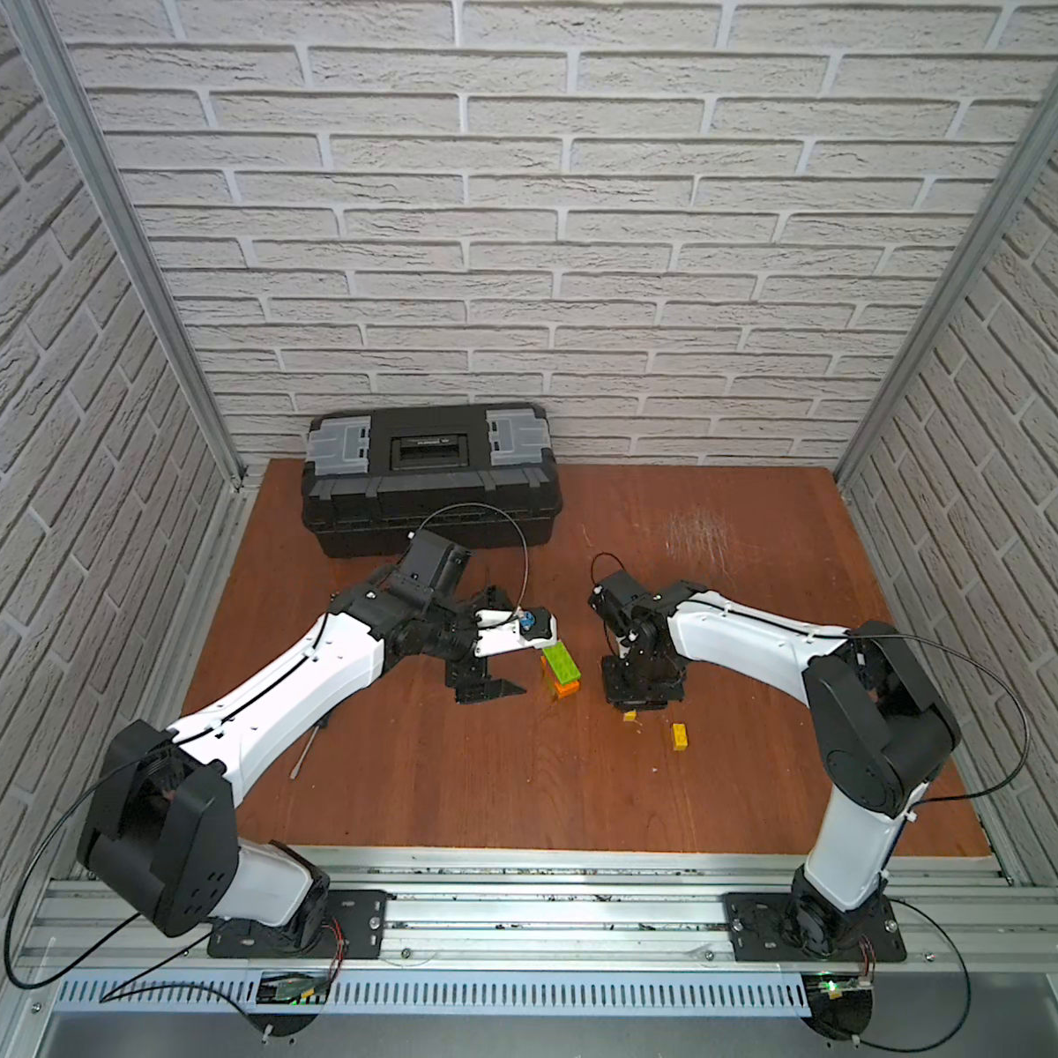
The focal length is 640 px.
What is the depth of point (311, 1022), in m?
0.697
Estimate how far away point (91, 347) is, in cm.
83.9
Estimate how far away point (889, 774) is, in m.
0.484
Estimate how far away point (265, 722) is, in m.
0.473
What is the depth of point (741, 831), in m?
0.833
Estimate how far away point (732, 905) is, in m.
0.768
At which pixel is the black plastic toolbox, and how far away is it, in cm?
(458, 475), 98.3 cm
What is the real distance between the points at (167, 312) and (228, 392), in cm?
17.5
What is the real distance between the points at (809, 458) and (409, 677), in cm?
86.6
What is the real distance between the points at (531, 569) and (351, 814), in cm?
47.1
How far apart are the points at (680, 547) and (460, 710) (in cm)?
48.2
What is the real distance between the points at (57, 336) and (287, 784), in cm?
63.4
